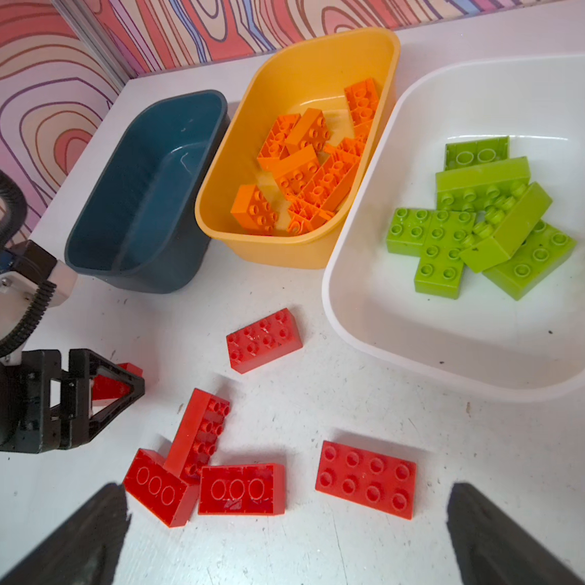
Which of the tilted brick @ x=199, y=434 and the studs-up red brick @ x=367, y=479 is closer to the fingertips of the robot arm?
The studs-up red brick

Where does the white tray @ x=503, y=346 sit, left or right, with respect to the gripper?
Right

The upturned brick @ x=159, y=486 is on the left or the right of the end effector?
Left

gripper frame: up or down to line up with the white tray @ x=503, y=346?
Down

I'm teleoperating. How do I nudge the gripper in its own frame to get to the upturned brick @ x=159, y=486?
Left 9.9 cm; down 16.5 cm; forward 13.0 cm

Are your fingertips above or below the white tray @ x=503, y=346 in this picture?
Below

